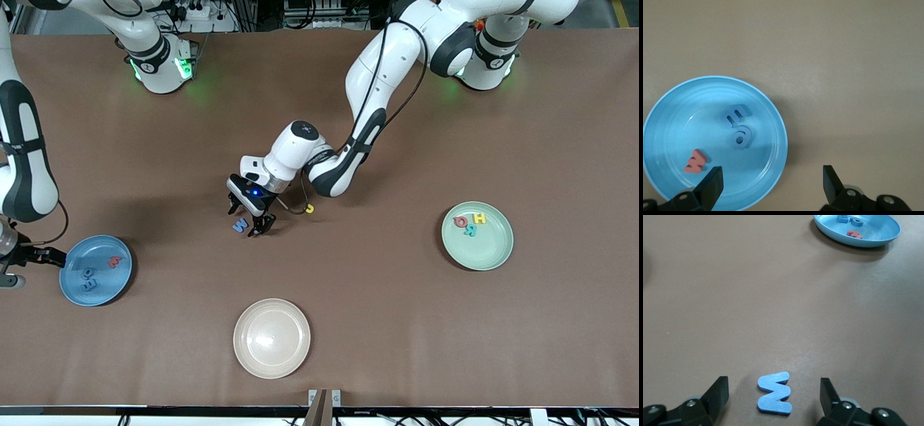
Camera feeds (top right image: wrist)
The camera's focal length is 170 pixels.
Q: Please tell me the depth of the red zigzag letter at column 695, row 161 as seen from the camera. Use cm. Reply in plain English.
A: In this image, the depth of the red zigzag letter at column 695, row 161 is roughly 24.7 centimeters.
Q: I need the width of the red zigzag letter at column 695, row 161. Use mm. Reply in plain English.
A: For the red zigzag letter at column 695, row 161, the width is 23 millimeters.
